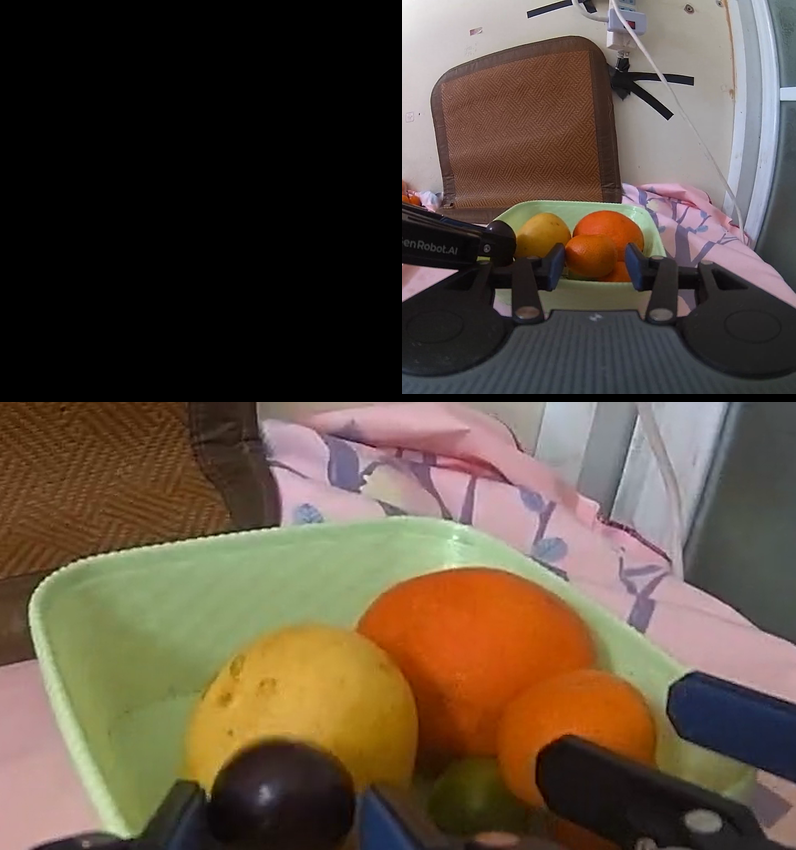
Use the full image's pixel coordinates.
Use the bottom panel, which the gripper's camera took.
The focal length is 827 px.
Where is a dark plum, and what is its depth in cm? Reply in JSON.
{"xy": [283, 805], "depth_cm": 14.2}
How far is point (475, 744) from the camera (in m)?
0.223
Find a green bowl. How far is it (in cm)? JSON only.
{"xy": [167, 569], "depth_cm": 27.2}
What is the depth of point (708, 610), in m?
0.378
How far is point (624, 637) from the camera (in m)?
0.251
